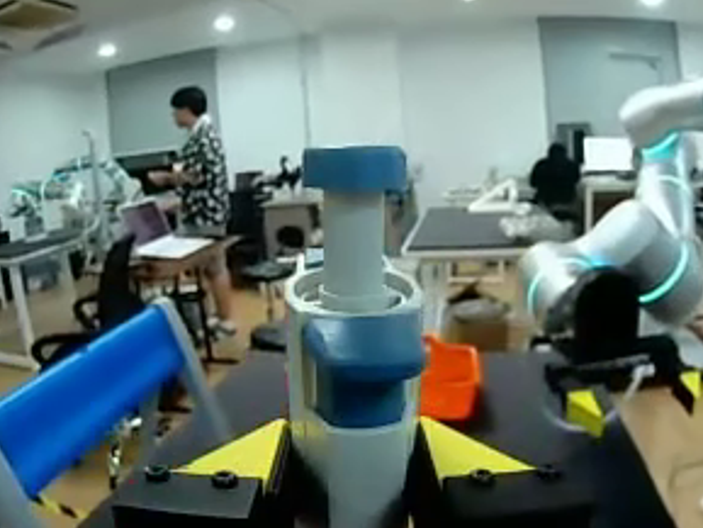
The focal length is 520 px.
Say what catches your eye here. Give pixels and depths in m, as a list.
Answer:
- pipette (353, 475): 0.087 m

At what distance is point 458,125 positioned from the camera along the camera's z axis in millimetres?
5236

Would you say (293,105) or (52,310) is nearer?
(52,310)

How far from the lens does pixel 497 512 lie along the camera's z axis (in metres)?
0.068

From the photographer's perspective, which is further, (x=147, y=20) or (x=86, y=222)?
(x=147, y=20)

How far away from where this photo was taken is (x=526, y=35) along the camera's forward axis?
4958 mm

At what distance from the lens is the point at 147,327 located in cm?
48.1

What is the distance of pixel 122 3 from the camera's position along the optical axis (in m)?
3.683

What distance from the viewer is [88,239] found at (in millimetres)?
2866

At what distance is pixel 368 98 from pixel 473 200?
7.296ft

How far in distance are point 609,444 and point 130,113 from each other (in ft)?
20.851

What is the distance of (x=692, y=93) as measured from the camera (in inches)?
24.87

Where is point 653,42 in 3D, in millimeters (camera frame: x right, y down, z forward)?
(3420, -2444, 4719)

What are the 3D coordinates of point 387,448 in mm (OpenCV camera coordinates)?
(6, 32, 86)

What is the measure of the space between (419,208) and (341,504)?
18.052 feet

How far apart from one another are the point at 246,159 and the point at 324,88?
1.216 m

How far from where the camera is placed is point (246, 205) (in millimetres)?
4698
